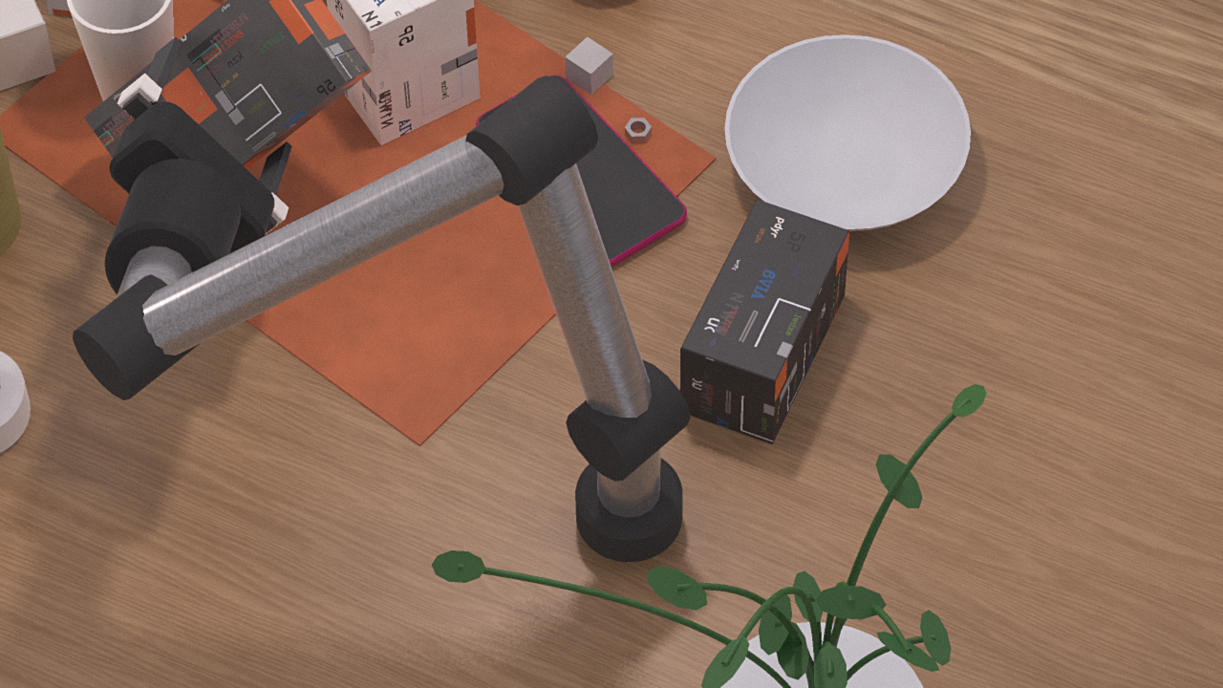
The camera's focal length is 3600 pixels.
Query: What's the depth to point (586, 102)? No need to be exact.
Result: Around 2.5 meters.
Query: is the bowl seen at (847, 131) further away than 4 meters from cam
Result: nope
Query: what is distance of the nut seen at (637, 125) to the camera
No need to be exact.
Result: Estimated at 2.5 meters.
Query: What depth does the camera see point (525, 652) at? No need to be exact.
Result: About 2.3 meters.
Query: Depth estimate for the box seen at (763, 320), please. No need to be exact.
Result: Looks like 2.3 meters.
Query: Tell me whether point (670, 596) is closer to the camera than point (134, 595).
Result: yep
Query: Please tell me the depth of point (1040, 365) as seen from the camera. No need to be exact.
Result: 2.4 meters, roughly.
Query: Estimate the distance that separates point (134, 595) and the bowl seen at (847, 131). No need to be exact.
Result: My estimate is 0.6 meters.
